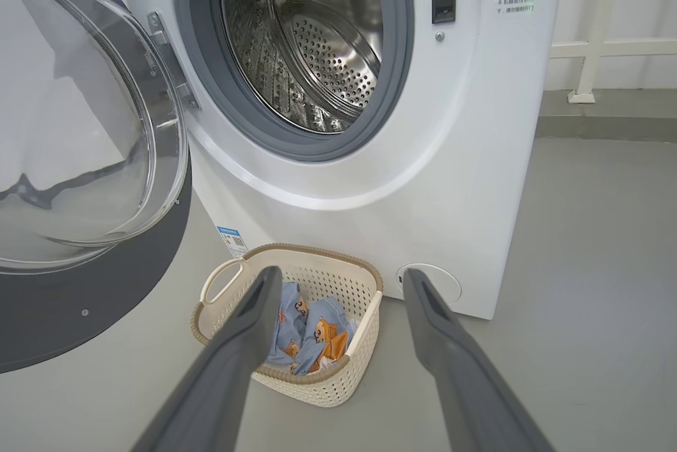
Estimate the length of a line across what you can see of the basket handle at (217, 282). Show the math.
Real size ≈ 10.3 cm
Edges: (199, 301), (241, 257)
Apparent size = √((241 − 199)² + (301 − 257)²) = 61 px
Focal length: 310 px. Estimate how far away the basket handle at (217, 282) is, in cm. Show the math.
Distance from the camera = focal length × real size ÷ apparent size = 310 × 10.3 ÷ 61 = 52.3 cm
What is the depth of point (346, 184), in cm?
47.1
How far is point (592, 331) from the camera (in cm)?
46.8
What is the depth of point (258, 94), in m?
0.507
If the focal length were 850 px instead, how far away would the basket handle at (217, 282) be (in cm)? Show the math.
Distance from the camera = focal length × real size ÷ apparent size = 850 × 10.3 ÷ 61 = 143.5 cm
